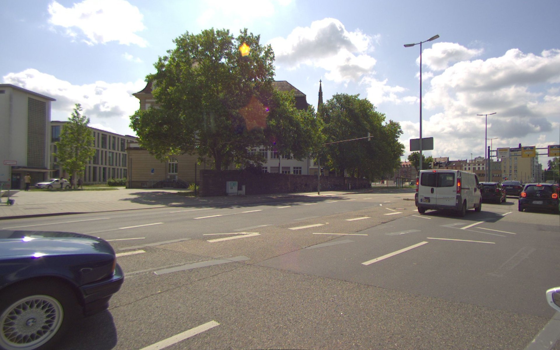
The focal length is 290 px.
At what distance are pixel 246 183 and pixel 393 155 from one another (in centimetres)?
3984

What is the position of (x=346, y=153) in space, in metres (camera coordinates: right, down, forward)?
(10.52, -3.74, 46.70)

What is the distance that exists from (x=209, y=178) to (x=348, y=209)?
1591cm

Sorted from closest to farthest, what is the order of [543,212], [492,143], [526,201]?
[543,212], [526,201], [492,143]

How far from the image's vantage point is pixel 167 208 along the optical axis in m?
15.4

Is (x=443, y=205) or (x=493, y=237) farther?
(x=443, y=205)

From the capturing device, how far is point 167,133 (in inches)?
1056

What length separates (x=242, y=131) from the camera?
23.0 m

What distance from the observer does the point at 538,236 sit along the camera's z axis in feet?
25.1

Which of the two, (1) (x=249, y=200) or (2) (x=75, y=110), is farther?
(2) (x=75, y=110)

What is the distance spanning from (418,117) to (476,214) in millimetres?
12622

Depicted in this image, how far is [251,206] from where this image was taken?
1619 cm

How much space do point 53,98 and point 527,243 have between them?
55.5m

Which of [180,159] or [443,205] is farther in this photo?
[180,159]

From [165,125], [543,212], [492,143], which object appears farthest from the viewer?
[492,143]

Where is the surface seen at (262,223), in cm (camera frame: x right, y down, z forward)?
(-62, 143, 920)

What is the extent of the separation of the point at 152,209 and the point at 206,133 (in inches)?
523

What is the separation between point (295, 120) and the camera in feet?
89.7

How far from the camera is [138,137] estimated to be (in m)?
25.8

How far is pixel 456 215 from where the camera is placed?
38.3ft

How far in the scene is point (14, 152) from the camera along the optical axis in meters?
37.9

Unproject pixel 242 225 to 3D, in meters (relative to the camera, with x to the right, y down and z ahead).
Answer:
(-1.26, 1.46, 9.11)

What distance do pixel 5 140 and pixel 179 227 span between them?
142 ft
